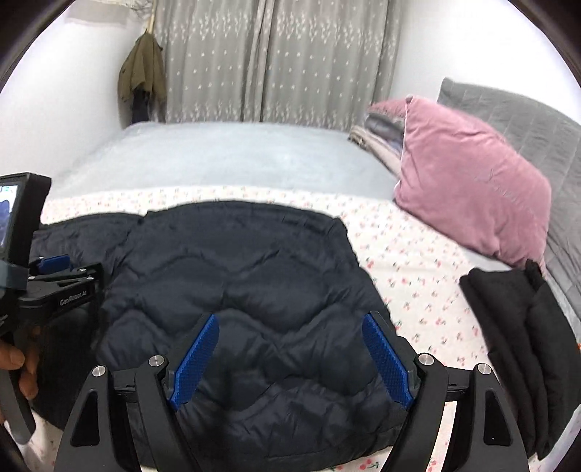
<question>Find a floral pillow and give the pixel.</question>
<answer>Floral pillow not found</answer>
<question>Which is at less depth: the jacket at 254,283 or pixel 254,156?</question>
<answer>The jacket at 254,283</answer>
